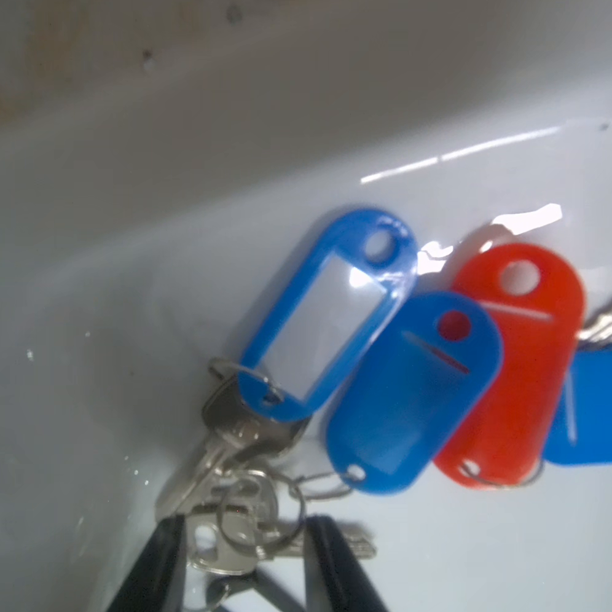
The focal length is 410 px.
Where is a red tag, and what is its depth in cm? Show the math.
Position in the image: (489, 456)
Endpoints: (499, 486), (523, 243)
Span in pixels = √((523 - 499)² + (486 - 243)²) = 244 px
Physical span ≈ 4.9 cm
Distance from the camera = focal length × physical span / span in pixels = 410 × 4.9 / 244 = 8.2 cm
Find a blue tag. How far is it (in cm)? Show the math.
Position in the image: (427, 372)
Endpoints: (345, 479), (477, 304)
Span in pixels = √((477 - 345)² + (479 - 304)²) = 219 px
Physical span ≈ 4.8 cm
Distance from the camera = focal length × physical span / span in pixels = 410 × 4.8 / 219 = 9.0 cm
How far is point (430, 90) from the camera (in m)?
0.071
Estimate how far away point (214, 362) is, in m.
0.093
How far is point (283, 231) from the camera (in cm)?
8.2
